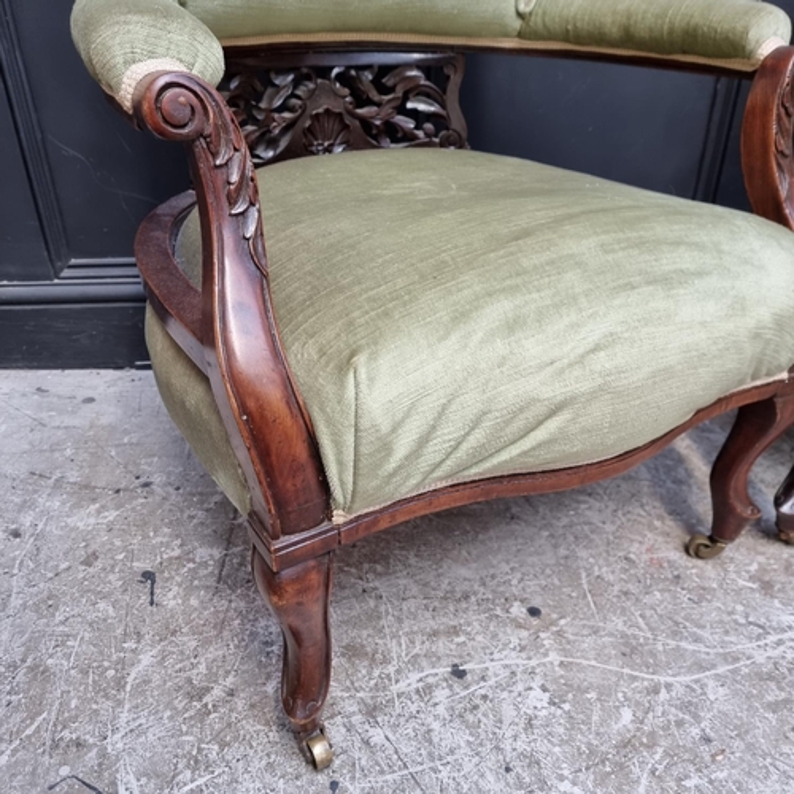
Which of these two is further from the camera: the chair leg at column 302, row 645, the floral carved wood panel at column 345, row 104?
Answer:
the floral carved wood panel
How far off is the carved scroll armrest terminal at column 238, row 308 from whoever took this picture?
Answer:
93.8 centimeters
